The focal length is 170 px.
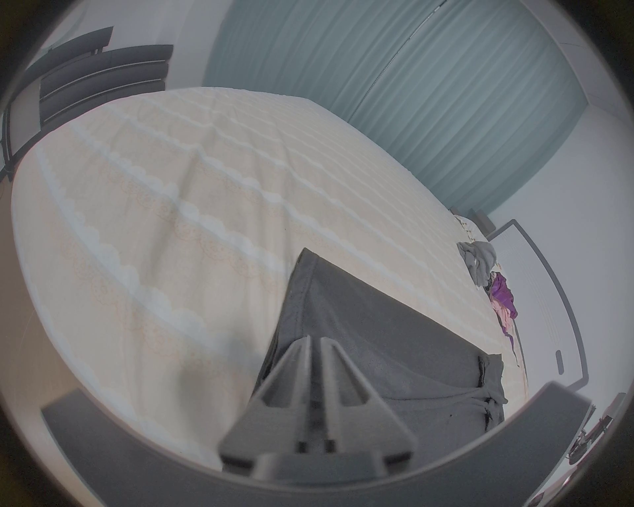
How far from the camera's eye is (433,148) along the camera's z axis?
3.796ft

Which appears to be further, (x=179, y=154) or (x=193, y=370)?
(x=179, y=154)

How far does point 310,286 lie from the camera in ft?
0.45

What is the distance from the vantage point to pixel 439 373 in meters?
0.15

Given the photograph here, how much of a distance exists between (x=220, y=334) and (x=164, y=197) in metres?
0.13

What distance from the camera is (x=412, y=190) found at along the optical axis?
26.31 inches

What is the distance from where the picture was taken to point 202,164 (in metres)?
0.16

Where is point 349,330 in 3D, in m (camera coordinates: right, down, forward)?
(0.027, 0.063, 0.132)

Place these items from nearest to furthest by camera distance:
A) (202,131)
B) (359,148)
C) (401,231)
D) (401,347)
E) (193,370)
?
1. (193,370)
2. (401,347)
3. (202,131)
4. (401,231)
5. (359,148)

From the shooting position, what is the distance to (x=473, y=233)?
1.02 meters

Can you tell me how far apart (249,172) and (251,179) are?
1.4 cm

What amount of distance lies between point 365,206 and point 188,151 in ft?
0.95

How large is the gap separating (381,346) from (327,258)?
103 mm

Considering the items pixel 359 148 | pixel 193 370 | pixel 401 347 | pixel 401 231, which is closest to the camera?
pixel 193 370

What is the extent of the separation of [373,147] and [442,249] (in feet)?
2.31

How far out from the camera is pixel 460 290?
0.36 m

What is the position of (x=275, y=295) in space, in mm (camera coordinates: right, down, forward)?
(-32, 33, 132)

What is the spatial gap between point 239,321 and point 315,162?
11.77 inches

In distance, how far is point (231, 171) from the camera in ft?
0.59

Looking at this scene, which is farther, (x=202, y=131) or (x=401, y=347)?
(x=202, y=131)

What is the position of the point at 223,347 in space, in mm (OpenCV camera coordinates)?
(-59, 60, 94)

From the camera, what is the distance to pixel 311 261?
157 mm
